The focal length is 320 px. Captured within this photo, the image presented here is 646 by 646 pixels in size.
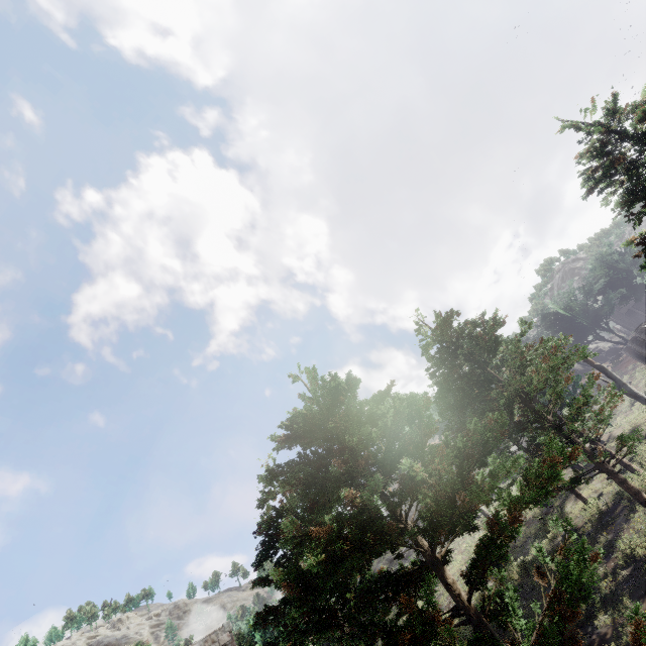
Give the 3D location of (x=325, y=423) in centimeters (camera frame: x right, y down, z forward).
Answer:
(6, 231, 742)

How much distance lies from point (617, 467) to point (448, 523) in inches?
790

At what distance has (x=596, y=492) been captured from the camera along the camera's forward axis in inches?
713

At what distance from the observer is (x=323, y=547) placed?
4.67 meters

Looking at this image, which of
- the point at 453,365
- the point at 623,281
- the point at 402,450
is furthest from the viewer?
the point at 623,281

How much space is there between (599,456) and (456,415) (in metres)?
4.78

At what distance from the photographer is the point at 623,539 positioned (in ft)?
42.3

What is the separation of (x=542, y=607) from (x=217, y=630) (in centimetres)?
1657

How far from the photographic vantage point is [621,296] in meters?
49.1

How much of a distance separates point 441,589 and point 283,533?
19.2 meters

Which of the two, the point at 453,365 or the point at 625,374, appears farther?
the point at 625,374

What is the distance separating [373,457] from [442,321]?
11.3m

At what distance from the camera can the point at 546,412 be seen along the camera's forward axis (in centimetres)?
1294

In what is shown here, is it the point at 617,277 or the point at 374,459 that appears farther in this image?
the point at 617,277

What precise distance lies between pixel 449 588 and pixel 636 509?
1401cm

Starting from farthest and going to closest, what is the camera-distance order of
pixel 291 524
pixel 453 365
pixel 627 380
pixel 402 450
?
pixel 627 380
pixel 453 365
pixel 402 450
pixel 291 524

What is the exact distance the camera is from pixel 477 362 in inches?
605

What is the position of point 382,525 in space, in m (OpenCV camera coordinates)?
(1.00, 3.42, 5.46)

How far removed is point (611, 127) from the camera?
11.4 m

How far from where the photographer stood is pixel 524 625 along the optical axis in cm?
563

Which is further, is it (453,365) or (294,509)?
(453,365)

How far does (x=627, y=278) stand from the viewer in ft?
162

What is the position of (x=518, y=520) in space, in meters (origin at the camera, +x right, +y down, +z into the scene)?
(3.11, 3.15, 5.15)
